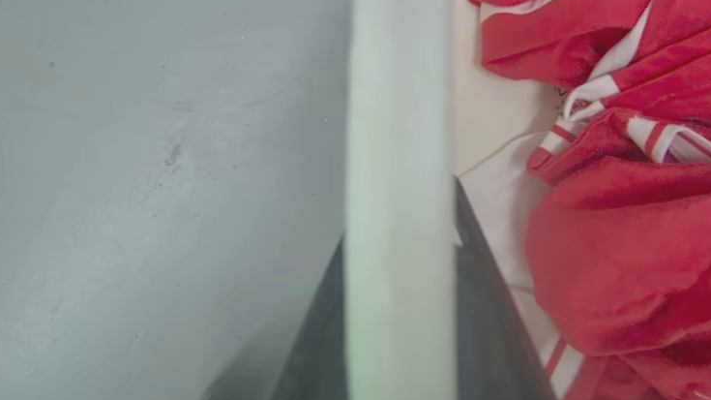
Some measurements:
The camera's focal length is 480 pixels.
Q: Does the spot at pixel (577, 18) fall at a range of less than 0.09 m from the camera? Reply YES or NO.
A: NO
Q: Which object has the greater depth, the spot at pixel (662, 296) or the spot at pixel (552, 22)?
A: the spot at pixel (552, 22)
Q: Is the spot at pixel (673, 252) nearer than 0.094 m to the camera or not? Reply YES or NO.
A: NO
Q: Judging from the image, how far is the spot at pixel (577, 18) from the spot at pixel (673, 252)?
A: 0.115 m
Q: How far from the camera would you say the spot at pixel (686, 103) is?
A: 0.193 m
